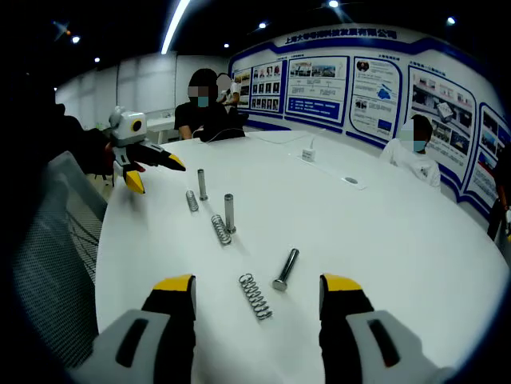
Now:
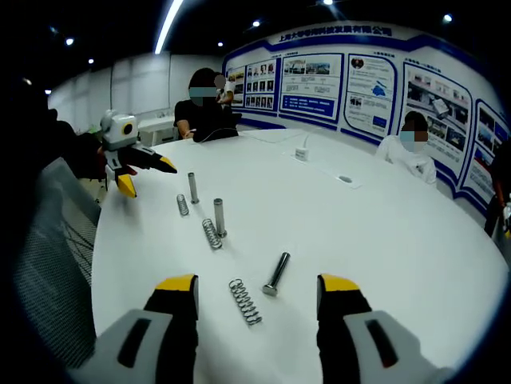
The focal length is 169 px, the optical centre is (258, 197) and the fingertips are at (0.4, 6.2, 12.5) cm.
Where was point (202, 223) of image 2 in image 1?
[211, 219]
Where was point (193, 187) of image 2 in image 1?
[202, 184]
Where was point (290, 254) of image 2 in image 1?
[299, 250]
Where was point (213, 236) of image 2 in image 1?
[223, 232]
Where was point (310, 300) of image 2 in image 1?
[314, 299]
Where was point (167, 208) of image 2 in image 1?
[174, 205]
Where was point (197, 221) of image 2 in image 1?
[206, 217]
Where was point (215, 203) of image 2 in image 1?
[225, 199]
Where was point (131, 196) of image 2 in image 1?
[139, 192]
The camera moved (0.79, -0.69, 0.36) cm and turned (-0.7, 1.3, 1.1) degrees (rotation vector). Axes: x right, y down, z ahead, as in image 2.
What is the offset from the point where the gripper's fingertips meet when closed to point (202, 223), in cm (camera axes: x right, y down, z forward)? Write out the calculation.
Same point in image 1: (211, 219)
Lens distortion: small
With the camera's turn undone = (211, 219) rotated by (0.7, -1.3, -1.1) degrees = (207, 218)
Shift in x = 207 − 202 = 5 px, too small to triangulate
Depth ≈ 24.1 cm
Right of the camera ≈ -8.4 cm
Down from the camera ≈ 3.9 cm
From the fingertips = (right, down, depth) − fingertips = (-8.4, 3.9, 24.1) − (0.4, 6.2, 12.5) = (-8.8, -2.3, 11.6) cm
Between the fingers? no
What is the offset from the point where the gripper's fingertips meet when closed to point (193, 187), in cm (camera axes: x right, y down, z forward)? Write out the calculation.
Same point in image 1: (202, 184)
Lens distortion: small
With the camera's turn undone = (202, 184) rotated by (0.7, -1.3, -1.1) degrees = (197, 183)
Shift in x = 197 − 193 = 4 px, too small to triangulate
Depth ≈ 28.3 cm
Right of the camera ≈ -11.4 cm
Down from the camera ≈ -1.8 cm
From the fingertips = (right, down, depth) − fingertips = (-11.4, -1.8, 28.3) − (0.4, 6.2, 12.5) = (-11.8, -8.0, 15.8) cm
Between the fingers? no
